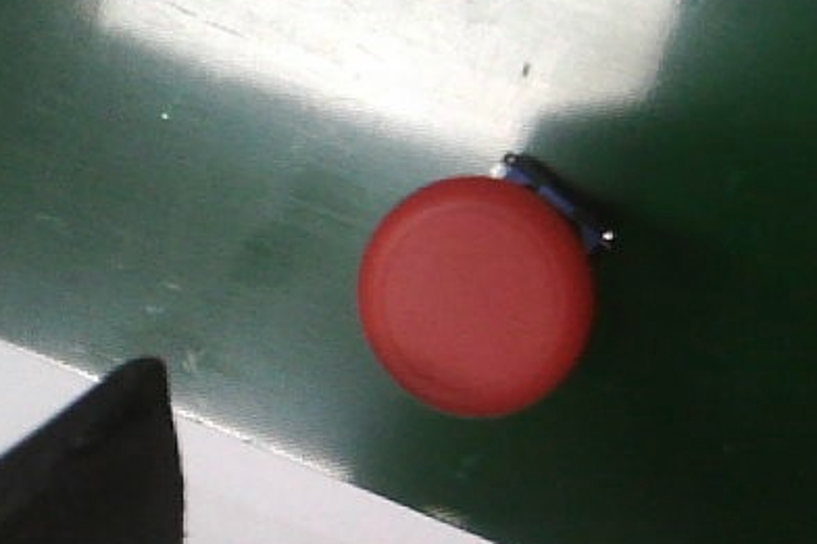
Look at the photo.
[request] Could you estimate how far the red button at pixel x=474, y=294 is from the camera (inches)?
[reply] Roughly 6.1 in from the viewpoint.
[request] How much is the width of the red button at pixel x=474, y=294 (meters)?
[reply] It measures about 0.036 m.
